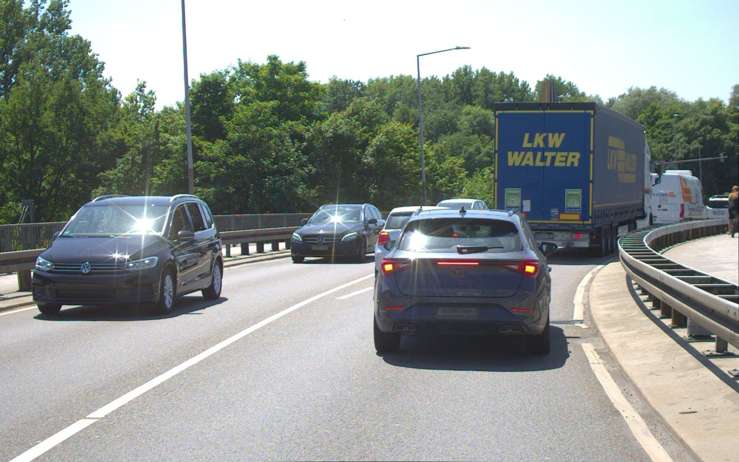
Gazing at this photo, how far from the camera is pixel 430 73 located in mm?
63065

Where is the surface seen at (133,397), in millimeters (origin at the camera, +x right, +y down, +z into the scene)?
(-1866, 1357, 10553)

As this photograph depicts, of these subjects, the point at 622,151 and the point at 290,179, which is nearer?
the point at 622,151

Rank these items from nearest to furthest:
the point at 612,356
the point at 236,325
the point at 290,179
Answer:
the point at 612,356
the point at 236,325
the point at 290,179

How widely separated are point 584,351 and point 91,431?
612cm

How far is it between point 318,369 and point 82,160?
62083mm

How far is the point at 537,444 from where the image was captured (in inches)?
331

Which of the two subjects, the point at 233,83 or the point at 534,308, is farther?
the point at 233,83

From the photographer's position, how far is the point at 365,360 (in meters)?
12.8

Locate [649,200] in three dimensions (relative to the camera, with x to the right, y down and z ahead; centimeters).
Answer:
(946, -88, 4417)

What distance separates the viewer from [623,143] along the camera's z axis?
36308 mm

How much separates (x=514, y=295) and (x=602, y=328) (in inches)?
162

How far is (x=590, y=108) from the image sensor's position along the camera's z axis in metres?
33.0

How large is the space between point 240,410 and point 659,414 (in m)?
3.06

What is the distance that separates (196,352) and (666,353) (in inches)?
186

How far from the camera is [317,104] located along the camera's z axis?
6718 cm

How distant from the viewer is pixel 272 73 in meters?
66.1

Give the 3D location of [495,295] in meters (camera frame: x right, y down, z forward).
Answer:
(1.16, 0.61, 11.86)

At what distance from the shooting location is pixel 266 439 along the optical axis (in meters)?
8.66

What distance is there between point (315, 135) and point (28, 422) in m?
55.1

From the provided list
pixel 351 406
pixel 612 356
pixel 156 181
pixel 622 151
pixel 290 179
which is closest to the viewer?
pixel 351 406

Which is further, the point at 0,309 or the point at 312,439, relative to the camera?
the point at 0,309

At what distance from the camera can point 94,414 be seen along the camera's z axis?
958 cm
